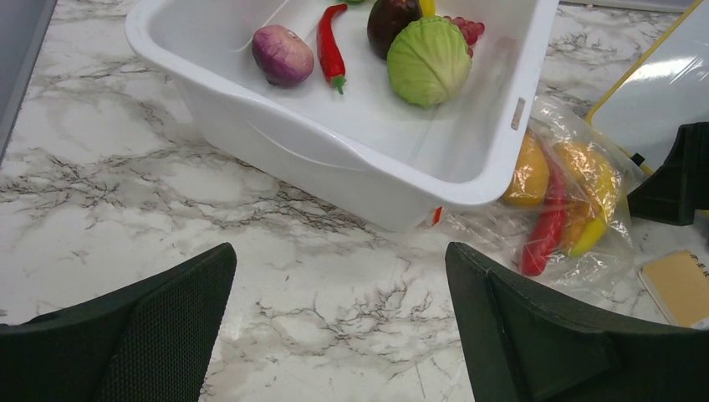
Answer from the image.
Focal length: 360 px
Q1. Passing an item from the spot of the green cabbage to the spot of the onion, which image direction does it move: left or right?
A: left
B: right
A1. A

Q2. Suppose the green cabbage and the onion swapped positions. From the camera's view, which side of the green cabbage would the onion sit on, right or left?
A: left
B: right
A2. B

